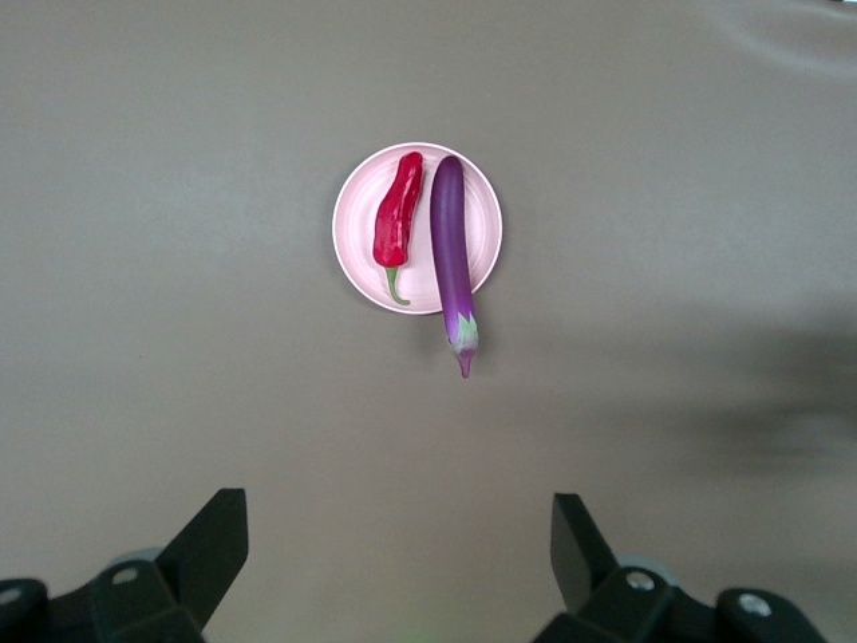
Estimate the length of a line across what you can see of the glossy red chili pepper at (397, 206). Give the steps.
Actual size ≈ 15.4 cm
Edges: (389, 287), (403, 155)
Apparent size = √((403 − 389)² + (287 − 155)²) = 133 px
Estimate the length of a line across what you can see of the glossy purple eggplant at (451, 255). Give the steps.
Actual size ≈ 24.4 cm
Edges: (443, 160), (462, 375)
Apparent size = √((462 − 443)² + (375 − 160)²) = 216 px
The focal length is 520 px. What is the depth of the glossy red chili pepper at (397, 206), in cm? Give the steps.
Depth = focal length × actual size / apparent size = 520 × 15.4 / 133 = 60.2 cm
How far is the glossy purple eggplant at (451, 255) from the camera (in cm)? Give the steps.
Depth = focal length × actual size / apparent size = 520 × 24.4 / 216 = 58.7 cm
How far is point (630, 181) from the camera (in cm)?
63.2
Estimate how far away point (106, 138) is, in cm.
60.7
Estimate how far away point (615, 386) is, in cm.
66.3
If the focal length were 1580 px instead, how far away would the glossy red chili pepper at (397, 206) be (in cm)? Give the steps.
Depth = focal length × actual size / apparent size = 1580 × 15.4 / 133 = 182.9 cm
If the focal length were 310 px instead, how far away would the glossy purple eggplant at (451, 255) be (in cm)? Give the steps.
Depth = focal length × actual size / apparent size = 310 × 24.4 / 216 = 35.0 cm
